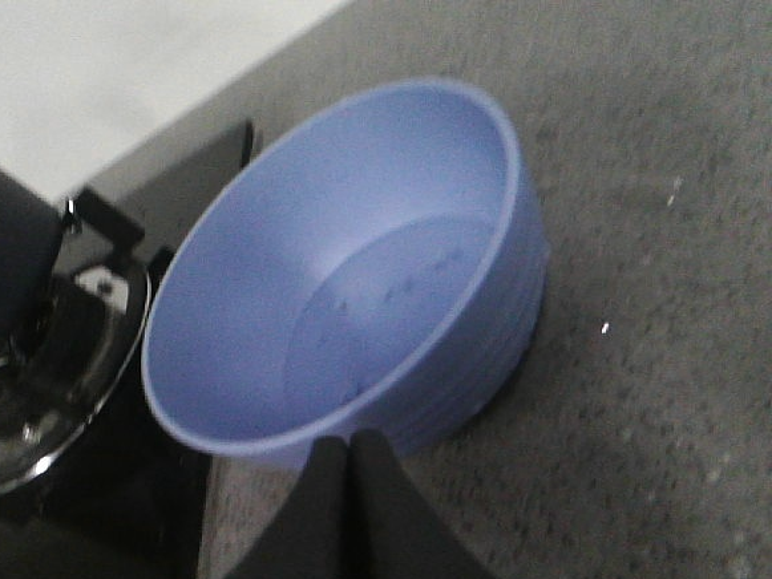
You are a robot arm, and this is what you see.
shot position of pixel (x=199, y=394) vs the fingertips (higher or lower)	higher
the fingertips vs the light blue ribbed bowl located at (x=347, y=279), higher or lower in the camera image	lower
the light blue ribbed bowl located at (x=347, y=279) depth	27.3 cm
